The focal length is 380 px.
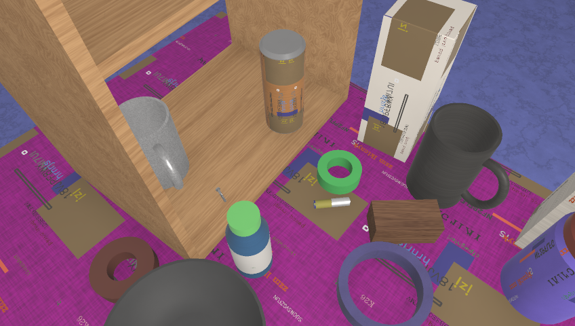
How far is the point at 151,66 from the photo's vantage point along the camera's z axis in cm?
62.2

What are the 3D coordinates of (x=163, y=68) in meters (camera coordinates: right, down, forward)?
(-0.202, -0.153, 0.619)

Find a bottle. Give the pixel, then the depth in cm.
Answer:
(249, 240), 34.8 cm

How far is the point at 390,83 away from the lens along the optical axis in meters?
0.424

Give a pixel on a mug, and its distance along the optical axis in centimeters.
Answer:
[453,166], 39.3 centimeters

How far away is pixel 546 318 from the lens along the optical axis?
1.208 ft

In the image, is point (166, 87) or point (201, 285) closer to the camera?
point (201, 285)

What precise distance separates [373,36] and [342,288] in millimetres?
1867

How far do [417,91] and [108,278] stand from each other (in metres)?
0.384

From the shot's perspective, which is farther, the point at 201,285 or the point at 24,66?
the point at 201,285

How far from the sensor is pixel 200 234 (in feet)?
1.438

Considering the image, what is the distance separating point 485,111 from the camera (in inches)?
15.97

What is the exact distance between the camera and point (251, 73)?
594 mm

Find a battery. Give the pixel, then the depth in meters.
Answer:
(331, 202), 0.460 meters

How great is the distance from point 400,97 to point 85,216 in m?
0.401

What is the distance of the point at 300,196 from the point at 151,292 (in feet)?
0.655

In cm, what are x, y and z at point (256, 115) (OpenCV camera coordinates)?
(-4.4, -6.7, 54.3)

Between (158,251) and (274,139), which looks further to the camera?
(274,139)

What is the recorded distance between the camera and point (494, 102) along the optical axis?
1.731 m

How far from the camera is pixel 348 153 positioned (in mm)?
490
